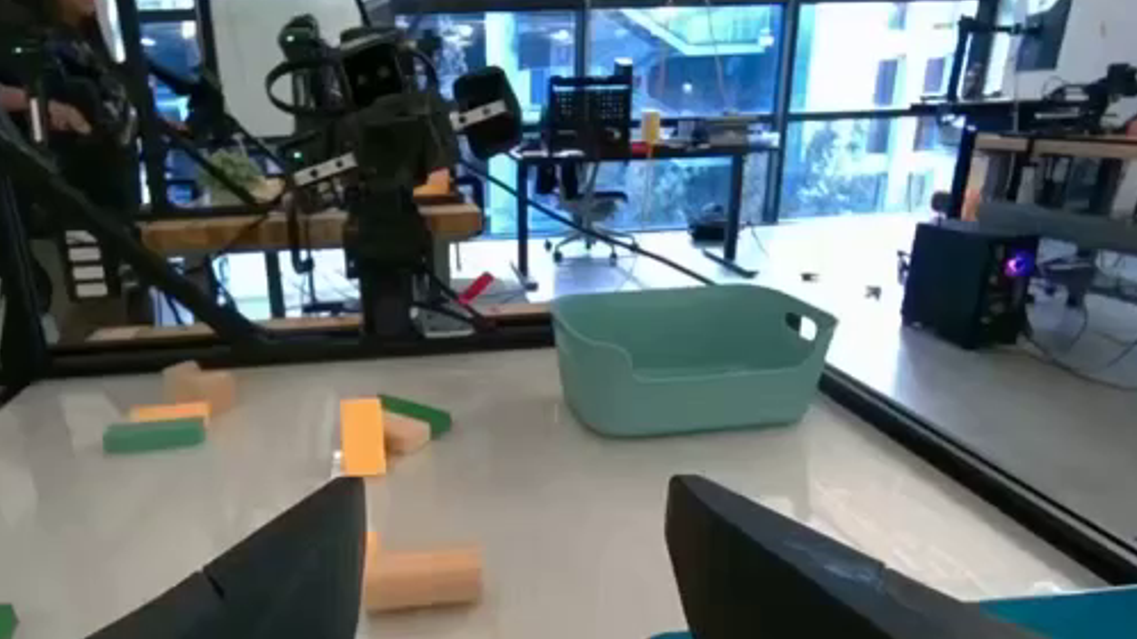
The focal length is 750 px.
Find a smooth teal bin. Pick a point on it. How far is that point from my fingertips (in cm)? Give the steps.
Where the fingertips would meet: at (534, 514), depth ≈ 10.9 cm
Smooth teal bin: at (647, 336), depth ≈ 64.7 cm
Ahead = object depth − fingertip depth = 64.7 − 10.9 = 53.8 cm
Right of the fingertips ≈ 15.1 cm
Down from the fingertips ≈ -6.3 cm
Straight-line distance = √(ahead² + right² + down²) = √(53.8² + 15.1² + (-6.3)²) = 56.2 cm
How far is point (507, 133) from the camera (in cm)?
57.9
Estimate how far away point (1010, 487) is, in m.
0.443
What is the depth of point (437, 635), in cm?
35.8
